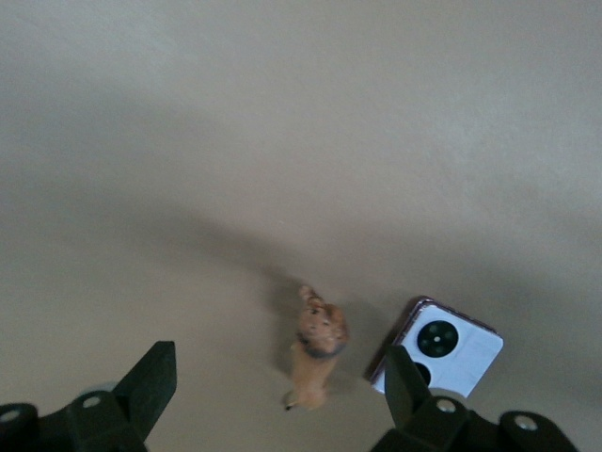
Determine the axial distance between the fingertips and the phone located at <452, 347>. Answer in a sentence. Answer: To be level with the phone located at <452, 347>, the gripper must still advance 11.0 centimeters.
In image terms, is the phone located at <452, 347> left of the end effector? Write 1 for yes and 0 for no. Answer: 0
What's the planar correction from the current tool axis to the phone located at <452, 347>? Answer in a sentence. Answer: In the tool frame, pointing the fingers straight at the phone located at <452, 347> calls for a shift of 12.4 centimeters to the right and 3.7 centimeters down.
